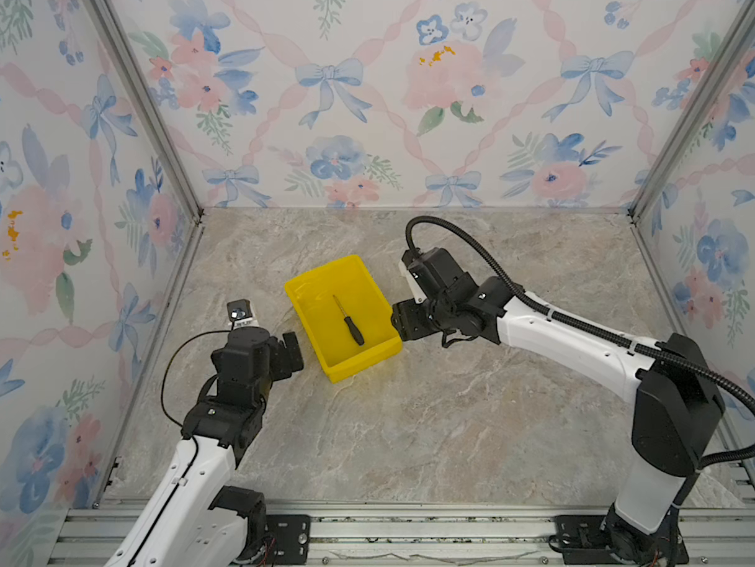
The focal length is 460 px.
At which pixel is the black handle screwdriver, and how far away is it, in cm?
(357, 334), 97.7 cm
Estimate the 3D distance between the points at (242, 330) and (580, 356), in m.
0.44
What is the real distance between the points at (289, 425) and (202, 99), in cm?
71.3
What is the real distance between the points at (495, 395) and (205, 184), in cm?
87.4
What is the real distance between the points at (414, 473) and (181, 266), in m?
0.76
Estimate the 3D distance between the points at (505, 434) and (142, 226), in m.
0.87
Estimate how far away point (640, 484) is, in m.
0.58
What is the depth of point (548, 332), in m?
0.55
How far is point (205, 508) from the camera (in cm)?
52.0
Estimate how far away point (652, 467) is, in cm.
51.1
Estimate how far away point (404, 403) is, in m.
0.90
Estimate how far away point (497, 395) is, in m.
0.91
